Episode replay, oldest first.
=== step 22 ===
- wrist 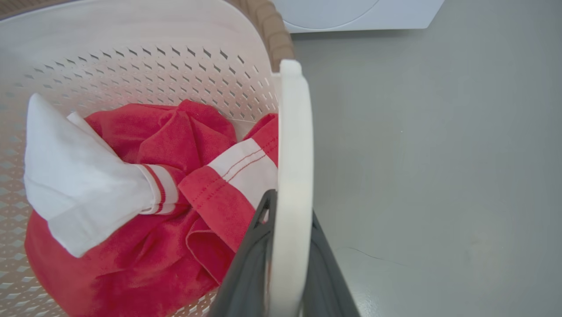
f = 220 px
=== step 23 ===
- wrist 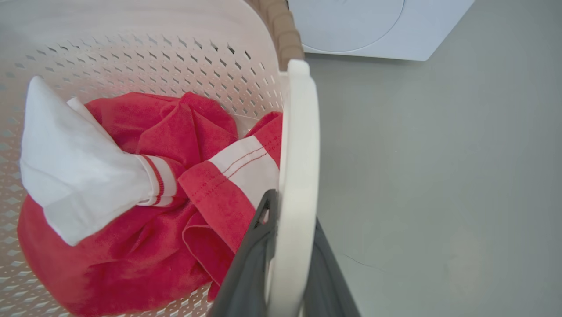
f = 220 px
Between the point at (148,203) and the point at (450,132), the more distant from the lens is the point at (450,132).
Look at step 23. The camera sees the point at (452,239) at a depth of 19.6 cm.
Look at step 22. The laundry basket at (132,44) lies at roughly 14.0 cm from the camera.
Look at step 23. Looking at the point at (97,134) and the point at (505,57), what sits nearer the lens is the point at (97,134).
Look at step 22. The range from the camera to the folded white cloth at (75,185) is 13.0 cm.
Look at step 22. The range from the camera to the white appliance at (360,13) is 19.7 cm.
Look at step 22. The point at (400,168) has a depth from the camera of 21.0 cm.
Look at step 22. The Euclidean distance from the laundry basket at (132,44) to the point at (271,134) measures 11.1 cm.
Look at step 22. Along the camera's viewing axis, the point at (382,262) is 20.3 cm out.
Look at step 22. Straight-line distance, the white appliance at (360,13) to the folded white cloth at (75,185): 26.0 cm.
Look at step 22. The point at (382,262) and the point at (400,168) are 9.1 cm apart.
